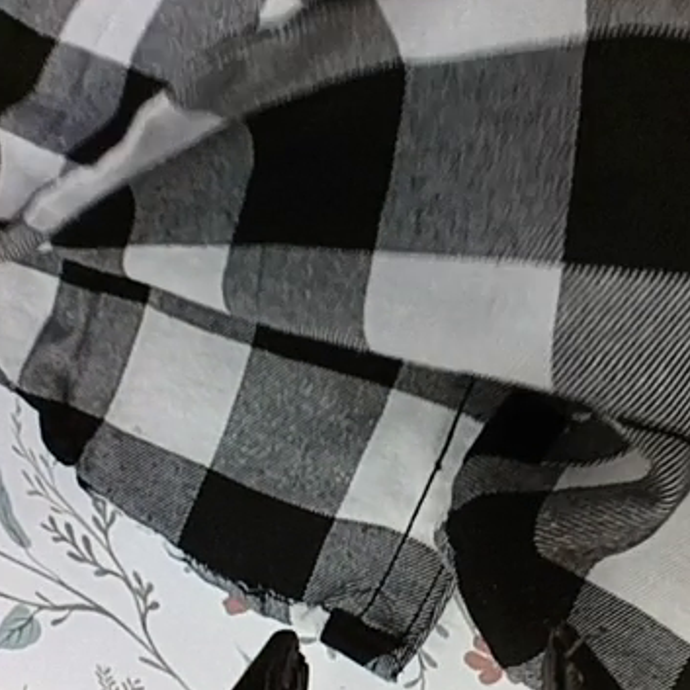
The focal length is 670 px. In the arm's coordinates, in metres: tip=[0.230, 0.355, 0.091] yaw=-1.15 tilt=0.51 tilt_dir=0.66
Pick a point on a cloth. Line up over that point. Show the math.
Cloth: pixel (495, 241)
Spot straight below the gripper: (450, 559)
Offset right in the image ≈ 0.011 m
Offset up in the image ≈ 0.066 m
Image right, in the arm's axes = (cos(yaw), sin(yaw)) = (cos(-1.15), sin(-1.15)) = (0.408, -0.913)
Image up, in the arm's axes = (-sin(yaw), cos(yaw)) = (0.913, 0.408)
Move = offset right × image right + offset up × image up = 0.011 × (0.408, -0.913) + 0.066 × (0.913, 0.408) = (0.065, 0.017) m
Goal = tip + move = (0.230, 0.355) + (0.065, 0.017) = (0.295, 0.372) m
Length of the move = √(0.065² + 0.017²) = 0.067 m
Lined up before the move (within 0.02 m)? 0.067 ≥ 0.02, so no
